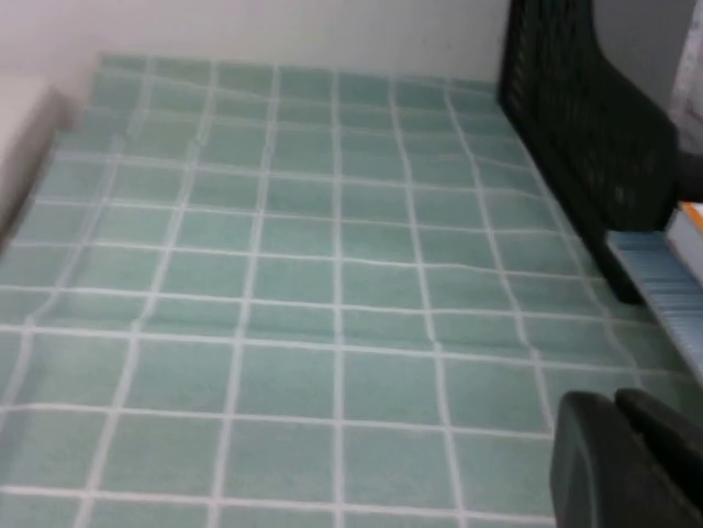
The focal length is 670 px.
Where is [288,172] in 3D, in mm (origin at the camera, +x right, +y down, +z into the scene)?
(-46, -70, 467)

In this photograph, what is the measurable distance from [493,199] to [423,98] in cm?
15.7

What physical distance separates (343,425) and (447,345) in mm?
75

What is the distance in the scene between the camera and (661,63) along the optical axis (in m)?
0.341

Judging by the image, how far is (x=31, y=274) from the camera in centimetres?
36.2

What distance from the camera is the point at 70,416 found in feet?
0.965

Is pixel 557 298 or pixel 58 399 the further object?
pixel 557 298

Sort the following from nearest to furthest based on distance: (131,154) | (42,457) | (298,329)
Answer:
1. (42,457)
2. (298,329)
3. (131,154)

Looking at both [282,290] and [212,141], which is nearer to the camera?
[282,290]

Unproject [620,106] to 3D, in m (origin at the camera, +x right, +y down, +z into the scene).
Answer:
(0.151, -0.094, 0.383)

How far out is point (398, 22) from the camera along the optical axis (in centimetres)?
56.6

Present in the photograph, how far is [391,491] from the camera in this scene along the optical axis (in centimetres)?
27.9

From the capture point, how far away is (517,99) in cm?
55.3

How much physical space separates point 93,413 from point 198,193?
18.1 cm

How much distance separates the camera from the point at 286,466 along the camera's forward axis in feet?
0.931

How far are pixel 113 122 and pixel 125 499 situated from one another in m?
0.315

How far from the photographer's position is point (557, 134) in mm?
475

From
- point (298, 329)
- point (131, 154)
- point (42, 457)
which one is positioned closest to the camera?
point (42, 457)

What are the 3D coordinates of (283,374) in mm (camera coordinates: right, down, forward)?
(-34, 50, 322)

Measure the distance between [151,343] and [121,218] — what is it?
0.369 ft

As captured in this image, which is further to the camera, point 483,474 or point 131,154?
point 131,154

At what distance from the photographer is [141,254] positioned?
38.4cm

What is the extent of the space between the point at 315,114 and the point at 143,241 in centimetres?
20.2
